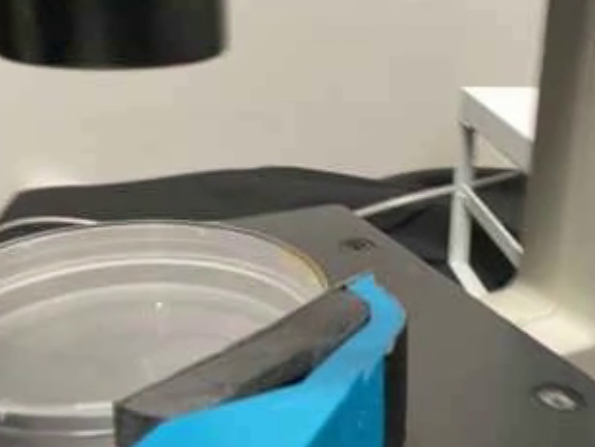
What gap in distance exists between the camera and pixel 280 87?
0.88 m

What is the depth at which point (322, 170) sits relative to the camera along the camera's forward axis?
2.943 feet

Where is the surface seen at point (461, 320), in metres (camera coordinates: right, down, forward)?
(0.042, 0.025, 0.219)

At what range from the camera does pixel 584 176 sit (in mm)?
225

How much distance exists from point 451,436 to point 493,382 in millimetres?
25

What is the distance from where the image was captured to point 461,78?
0.89 metres

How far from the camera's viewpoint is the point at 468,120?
62.3 cm

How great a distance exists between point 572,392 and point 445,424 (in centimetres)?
3.3

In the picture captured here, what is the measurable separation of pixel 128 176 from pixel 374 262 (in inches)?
26.25

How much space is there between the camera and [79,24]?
14.4 cm

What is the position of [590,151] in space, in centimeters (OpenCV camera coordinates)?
(7.7, -1.9, 22.2)

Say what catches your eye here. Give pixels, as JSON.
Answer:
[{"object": "round dish", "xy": [95, 341]}]

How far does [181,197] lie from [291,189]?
0.350ft

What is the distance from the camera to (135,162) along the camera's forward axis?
0.89 m

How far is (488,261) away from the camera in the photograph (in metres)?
0.66
